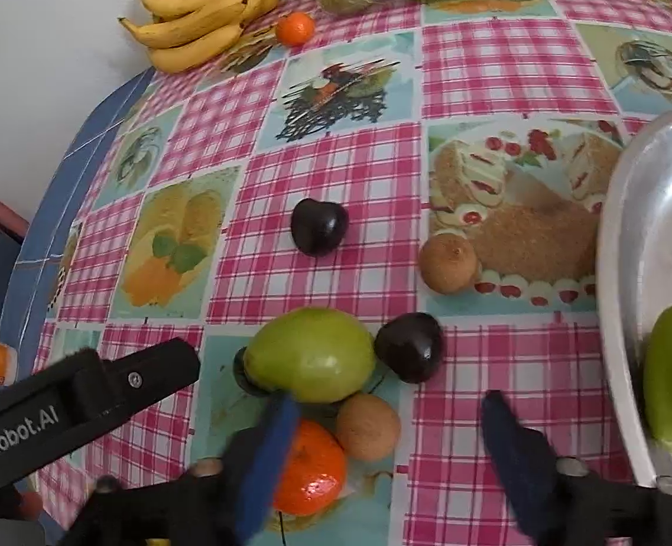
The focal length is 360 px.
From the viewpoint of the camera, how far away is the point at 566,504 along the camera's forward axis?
54mm

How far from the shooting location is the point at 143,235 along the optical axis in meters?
0.272

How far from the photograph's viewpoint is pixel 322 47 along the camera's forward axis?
0.282 m

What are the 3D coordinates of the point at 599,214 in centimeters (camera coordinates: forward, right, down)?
(13.8, 12.4, -3.1)

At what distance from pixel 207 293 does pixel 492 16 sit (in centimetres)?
30.3

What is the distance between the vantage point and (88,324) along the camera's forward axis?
265 millimetres

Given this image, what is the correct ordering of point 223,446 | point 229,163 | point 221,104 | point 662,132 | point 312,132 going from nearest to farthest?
point 662,132, point 223,446, point 312,132, point 229,163, point 221,104

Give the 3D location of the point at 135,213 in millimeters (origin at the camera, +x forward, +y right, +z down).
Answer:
(293, -185, -57)

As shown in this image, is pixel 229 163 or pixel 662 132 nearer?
pixel 662 132

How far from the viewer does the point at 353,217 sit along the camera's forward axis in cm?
19.1

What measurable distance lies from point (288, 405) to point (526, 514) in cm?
7.0

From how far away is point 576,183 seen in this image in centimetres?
14.8

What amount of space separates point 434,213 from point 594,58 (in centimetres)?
18.0

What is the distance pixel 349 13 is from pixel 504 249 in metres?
0.298

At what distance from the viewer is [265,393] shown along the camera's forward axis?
149 mm

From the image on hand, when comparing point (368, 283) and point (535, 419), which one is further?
point (368, 283)

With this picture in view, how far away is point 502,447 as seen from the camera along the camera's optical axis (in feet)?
0.257

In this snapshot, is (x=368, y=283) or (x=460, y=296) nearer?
(x=460, y=296)

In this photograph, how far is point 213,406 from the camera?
179mm

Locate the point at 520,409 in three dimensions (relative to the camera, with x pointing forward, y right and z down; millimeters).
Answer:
(121, 72, 53)

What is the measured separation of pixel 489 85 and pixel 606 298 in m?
0.163

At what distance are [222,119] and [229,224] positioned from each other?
129mm

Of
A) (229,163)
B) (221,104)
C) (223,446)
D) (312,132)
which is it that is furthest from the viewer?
(221,104)
